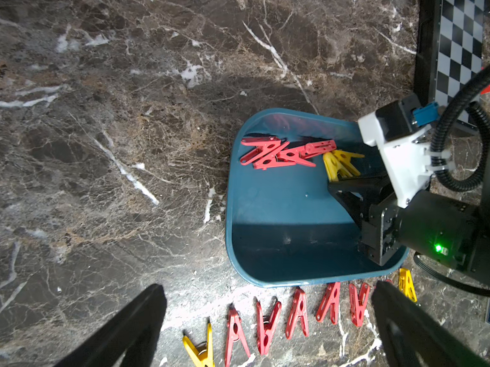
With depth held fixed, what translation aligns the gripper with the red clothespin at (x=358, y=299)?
Right by 5.3 inches; down by 8.3 inches.

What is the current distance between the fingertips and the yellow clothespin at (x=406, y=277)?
Approximately 14.1 inches.

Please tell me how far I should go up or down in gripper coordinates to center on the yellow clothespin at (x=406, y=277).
Down by 8.5 inches.

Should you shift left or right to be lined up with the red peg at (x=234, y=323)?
Left.

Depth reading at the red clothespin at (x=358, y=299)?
Approximately 12.3 inches.

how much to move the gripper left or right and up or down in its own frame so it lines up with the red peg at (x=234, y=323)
Left by 1.5 inches; down by 6.8 inches.

